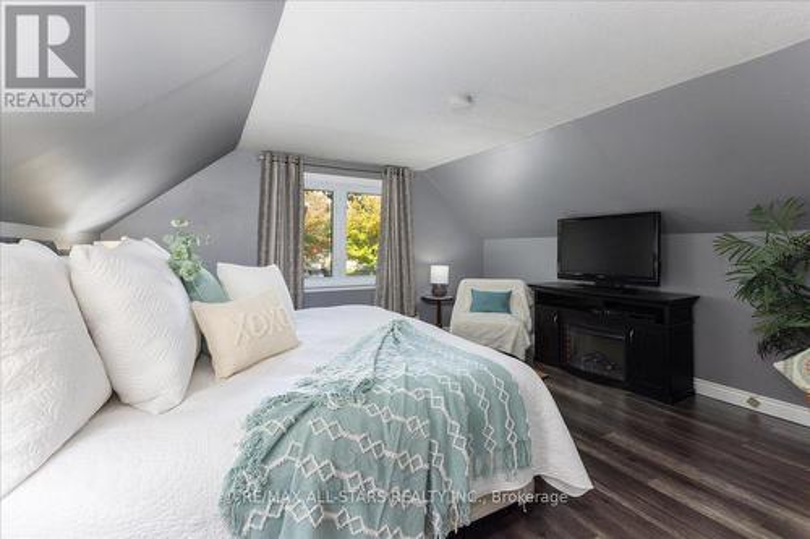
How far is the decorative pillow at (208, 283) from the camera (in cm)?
184.9
